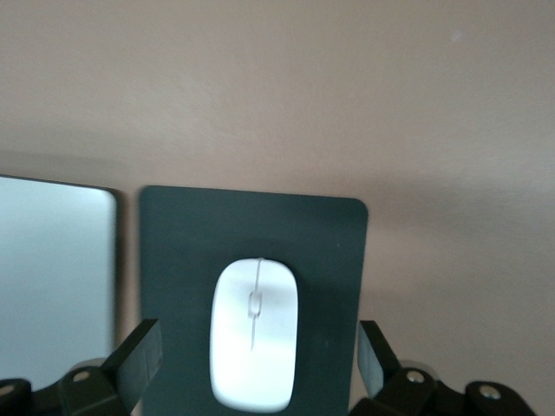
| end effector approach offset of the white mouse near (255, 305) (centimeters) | 5 |
